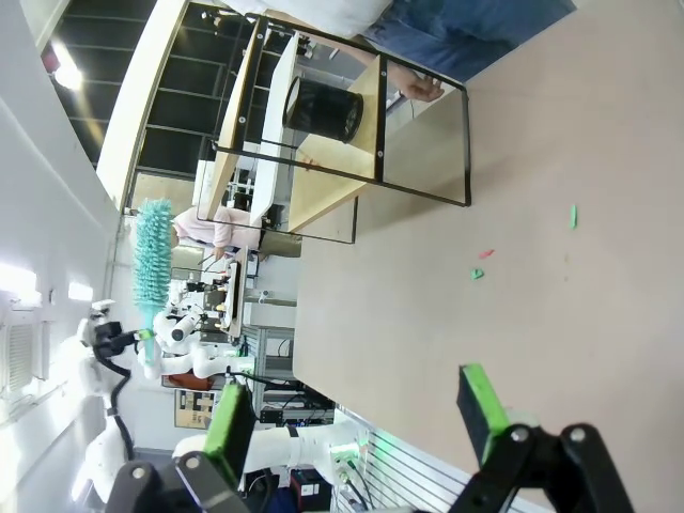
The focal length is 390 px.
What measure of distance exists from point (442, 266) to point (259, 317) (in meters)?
2.82

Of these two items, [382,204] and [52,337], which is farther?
[52,337]

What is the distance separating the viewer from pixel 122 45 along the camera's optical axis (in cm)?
456.9

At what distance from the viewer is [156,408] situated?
5259mm

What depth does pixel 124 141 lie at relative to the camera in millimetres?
4826

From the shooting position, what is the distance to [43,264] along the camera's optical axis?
2.68 metres

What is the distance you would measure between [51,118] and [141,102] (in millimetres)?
2909

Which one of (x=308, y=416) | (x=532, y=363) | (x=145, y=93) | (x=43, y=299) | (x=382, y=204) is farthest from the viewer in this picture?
(x=145, y=93)

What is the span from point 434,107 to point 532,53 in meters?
0.23

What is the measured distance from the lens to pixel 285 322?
334.1 cm

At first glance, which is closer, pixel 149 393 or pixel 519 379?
pixel 519 379

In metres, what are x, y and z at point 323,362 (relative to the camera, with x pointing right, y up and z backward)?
(-0.051, -0.259, -0.990)

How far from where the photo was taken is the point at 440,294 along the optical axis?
579 mm

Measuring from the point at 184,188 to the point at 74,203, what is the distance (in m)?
2.60

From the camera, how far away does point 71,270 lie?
3431 millimetres

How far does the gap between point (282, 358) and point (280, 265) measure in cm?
125.2

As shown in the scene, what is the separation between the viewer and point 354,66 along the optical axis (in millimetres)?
3120

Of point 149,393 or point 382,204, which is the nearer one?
point 382,204

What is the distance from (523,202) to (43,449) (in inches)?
160.55

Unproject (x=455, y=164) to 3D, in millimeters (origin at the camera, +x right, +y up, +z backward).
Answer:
(178, 158, -577)

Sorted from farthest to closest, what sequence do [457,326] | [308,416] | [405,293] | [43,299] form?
[43,299] → [308,416] → [405,293] → [457,326]

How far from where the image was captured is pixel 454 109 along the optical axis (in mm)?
588

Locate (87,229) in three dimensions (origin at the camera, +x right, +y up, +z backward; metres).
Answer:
(-2.999, 0.409, -3.818)
